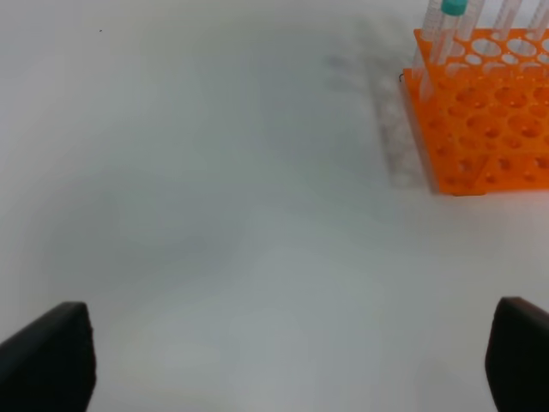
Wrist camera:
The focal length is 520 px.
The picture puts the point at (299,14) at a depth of 59.5 cm.
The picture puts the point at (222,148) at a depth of 46.3 cm.
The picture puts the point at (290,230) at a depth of 41.4 cm.
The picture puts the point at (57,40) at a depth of 54.4 cm.
